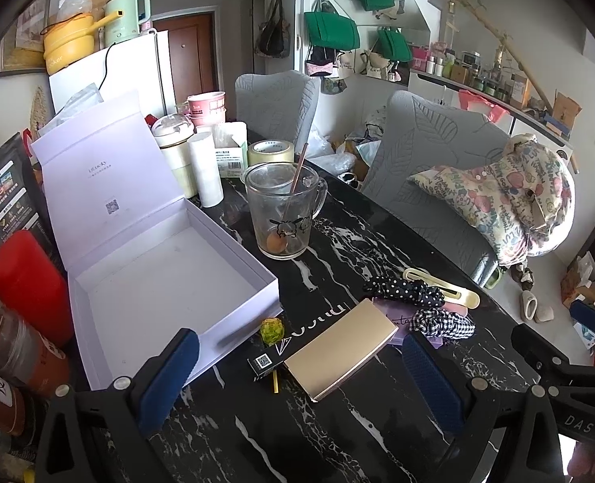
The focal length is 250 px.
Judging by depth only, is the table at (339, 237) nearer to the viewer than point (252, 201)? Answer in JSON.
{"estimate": false}
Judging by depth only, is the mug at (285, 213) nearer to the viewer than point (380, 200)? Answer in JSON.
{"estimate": true}
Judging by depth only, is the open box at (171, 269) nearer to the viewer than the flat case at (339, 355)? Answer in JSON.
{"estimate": false}
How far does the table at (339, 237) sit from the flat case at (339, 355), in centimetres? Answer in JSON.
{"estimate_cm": 20.8}
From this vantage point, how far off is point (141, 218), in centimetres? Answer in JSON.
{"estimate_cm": 30.9}
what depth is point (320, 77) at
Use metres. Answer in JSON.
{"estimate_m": 1.754}
